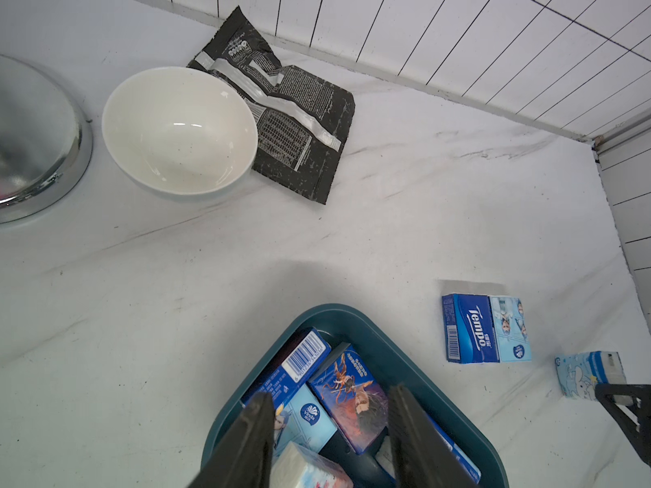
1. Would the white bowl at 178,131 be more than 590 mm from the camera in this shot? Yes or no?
no
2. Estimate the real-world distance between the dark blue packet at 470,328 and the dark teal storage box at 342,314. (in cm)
The distance is about 17 cm.
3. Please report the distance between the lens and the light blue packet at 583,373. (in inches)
Estimated at 13 in.
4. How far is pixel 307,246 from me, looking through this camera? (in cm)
Its depth is about 30 cm.
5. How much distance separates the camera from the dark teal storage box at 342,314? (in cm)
Depth: 23 cm.
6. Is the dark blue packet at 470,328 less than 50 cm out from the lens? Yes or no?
yes
